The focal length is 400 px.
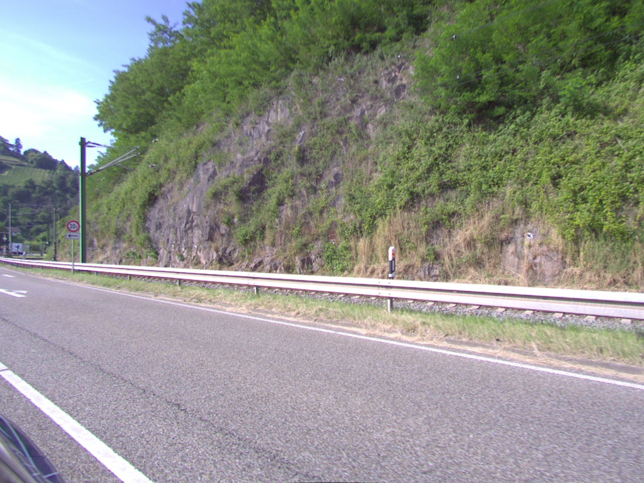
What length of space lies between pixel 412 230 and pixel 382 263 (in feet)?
6.26

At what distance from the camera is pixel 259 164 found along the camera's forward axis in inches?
933

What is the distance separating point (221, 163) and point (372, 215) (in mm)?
13290

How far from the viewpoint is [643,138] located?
38.6 feet

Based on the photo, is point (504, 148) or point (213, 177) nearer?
point (504, 148)

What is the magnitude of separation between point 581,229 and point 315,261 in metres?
11.5

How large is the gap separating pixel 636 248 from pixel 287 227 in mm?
14906

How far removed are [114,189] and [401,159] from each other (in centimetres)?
3689

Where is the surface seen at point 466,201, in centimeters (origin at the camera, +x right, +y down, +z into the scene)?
(565, -154, 1545)

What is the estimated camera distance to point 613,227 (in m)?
11.8

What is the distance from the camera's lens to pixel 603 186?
476 inches

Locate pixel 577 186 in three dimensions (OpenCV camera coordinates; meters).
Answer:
(8.11, -1.68, 12.43)

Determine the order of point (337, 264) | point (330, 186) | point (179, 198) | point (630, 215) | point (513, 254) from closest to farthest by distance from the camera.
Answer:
point (630, 215) < point (513, 254) < point (337, 264) < point (330, 186) < point (179, 198)

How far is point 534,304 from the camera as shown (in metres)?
5.48

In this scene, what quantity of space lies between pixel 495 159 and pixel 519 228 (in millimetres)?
2766

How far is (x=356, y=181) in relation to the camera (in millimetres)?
19183

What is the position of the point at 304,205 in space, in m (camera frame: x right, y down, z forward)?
(-0.95, -1.86, 21.57)

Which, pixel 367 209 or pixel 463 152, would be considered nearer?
pixel 463 152

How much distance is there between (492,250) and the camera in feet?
47.4

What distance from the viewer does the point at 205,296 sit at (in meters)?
10.6

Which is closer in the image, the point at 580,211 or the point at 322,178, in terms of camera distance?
the point at 580,211

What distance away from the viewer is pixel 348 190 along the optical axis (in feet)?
62.2

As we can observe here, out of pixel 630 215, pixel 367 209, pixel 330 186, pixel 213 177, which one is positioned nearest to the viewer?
pixel 630 215
